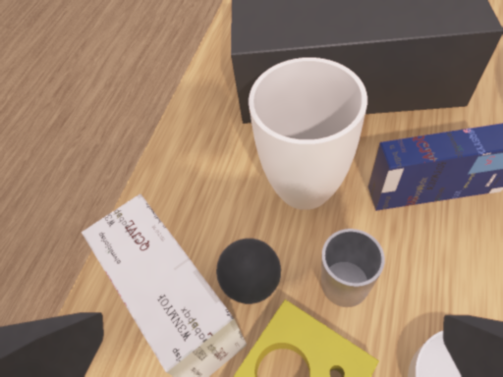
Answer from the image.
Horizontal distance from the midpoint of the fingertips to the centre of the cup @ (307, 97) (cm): 13.5
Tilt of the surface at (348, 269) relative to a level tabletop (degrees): 0
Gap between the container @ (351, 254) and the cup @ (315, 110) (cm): 3.0
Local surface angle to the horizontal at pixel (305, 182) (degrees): 86
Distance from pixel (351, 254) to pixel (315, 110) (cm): 9.7
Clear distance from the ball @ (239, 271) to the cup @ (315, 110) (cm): 3.4
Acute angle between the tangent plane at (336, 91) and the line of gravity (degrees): 1
